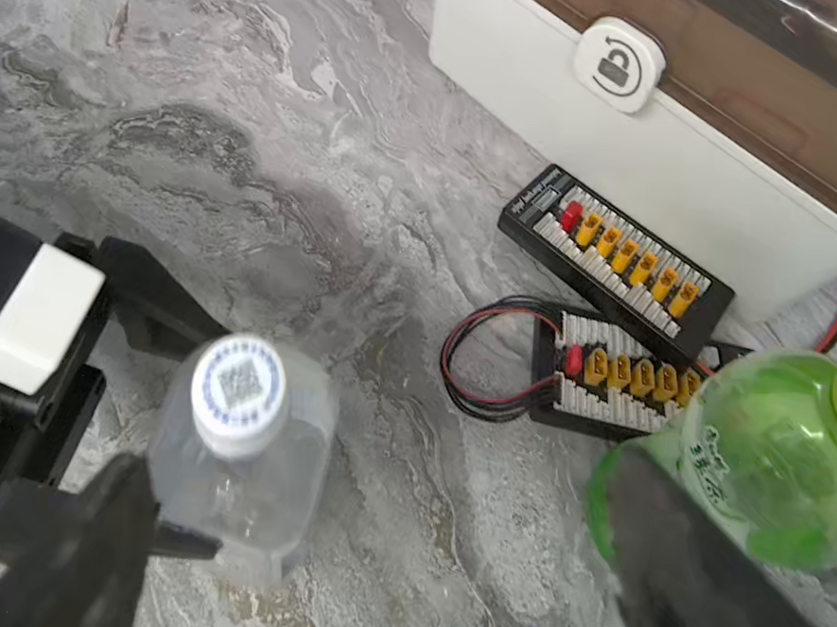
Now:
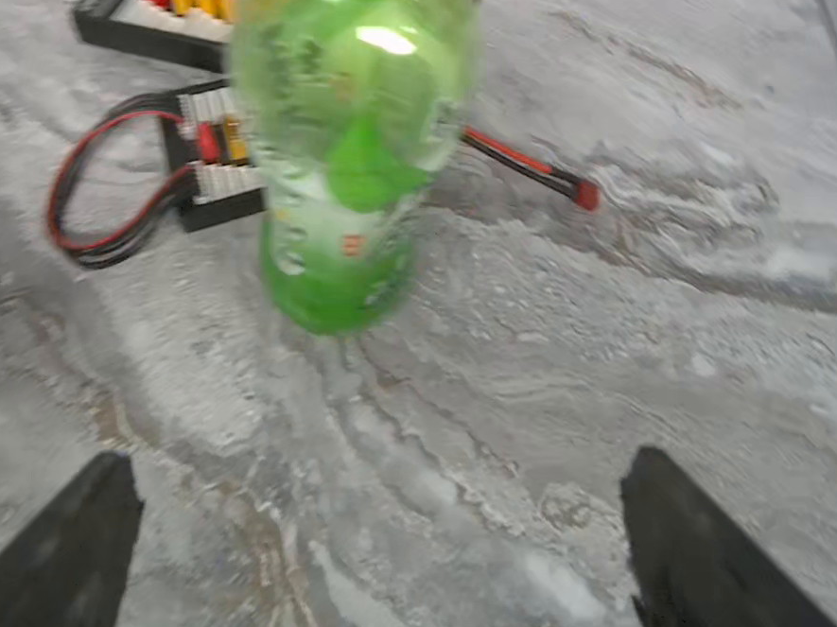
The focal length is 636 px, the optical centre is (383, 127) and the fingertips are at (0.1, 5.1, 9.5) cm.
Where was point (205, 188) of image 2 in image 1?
[563, 399]
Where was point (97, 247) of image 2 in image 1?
[473, 399]
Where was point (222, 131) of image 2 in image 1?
[586, 357]
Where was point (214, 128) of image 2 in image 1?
[582, 351]
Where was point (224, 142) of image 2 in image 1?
[585, 366]
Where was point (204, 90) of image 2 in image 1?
[580, 315]
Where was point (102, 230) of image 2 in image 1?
[476, 384]
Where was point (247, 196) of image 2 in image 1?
[588, 421]
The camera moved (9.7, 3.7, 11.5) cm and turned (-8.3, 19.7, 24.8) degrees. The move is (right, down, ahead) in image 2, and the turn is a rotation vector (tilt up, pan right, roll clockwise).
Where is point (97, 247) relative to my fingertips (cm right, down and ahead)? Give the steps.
In image 1: (473, 399)
Lens distortion: small
Without the rotation = (473, 399) rotated by (8.3, -19.7, -24.8) degrees = (341, 281)
Parallax in x = 341 − 97 = 244 px
Pixels from centre = 341 − 383 = -42 px
Depth = (focal length × move right − pixels from centre × move ahead) / parallax = (636 × 9.7 − (-42) × 11.5) / 244 = (6169.2 − (-483)) / 244 = 6652.2 / 244 = 27.3 cm
Right of the camera ≈ -12.3 cm
Down from the camera ≈ 4.8 cm
Offset = (right, down, depth) − fingertips = (-12.3, 4.8, 27.3) − (0.1, 5.1, 9.5) = (-12.4, -0.3, 17.8) cm
Would closing now pinch that exact spot? no
